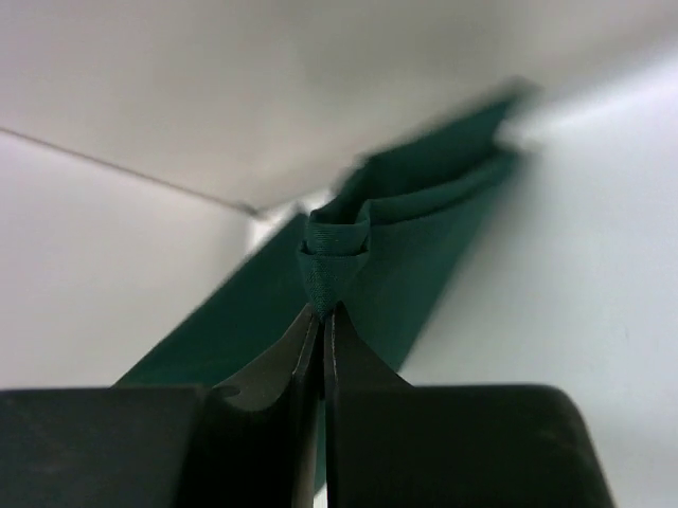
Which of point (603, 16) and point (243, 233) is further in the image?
point (243, 233)

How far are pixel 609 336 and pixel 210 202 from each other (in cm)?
68.9

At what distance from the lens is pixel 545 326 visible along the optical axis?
1.254ft

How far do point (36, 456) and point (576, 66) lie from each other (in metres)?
0.435

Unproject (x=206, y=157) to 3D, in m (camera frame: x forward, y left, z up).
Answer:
(0.595, 0.193, 0.143)

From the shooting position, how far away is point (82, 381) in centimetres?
63.8

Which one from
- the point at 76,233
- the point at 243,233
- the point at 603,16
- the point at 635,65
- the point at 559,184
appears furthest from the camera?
the point at 243,233

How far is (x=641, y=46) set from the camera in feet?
1.087

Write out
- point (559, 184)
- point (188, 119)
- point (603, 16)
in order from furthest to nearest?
point (188, 119) → point (559, 184) → point (603, 16)

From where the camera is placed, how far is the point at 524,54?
0.349 m

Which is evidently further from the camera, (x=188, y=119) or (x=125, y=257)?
(x=125, y=257)

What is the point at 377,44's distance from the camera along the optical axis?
35.1cm

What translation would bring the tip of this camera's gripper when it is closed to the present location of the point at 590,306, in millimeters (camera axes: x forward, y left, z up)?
(210, -221, -23)

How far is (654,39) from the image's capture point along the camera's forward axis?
1.065 feet

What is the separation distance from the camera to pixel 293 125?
488mm

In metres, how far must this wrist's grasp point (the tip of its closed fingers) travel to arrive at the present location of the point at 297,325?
0.031

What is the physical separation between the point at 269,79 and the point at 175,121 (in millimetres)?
159

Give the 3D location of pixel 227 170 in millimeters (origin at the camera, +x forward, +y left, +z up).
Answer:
(634, 173, 131)

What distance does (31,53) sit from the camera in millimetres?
395

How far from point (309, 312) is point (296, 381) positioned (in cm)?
5.2

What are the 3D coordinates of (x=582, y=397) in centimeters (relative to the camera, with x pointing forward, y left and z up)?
(34.6, -20.1, -11.7)

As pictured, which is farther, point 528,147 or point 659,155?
point 528,147

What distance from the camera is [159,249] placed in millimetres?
741

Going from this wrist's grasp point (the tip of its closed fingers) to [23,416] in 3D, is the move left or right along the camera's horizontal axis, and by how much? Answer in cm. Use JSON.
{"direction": "left", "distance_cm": 2.0}

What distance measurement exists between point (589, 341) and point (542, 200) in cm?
14.5

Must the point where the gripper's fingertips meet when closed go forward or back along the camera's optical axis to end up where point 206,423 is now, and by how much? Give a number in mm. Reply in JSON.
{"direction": "back", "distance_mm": 115}

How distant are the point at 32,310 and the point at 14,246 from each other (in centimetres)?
9.7
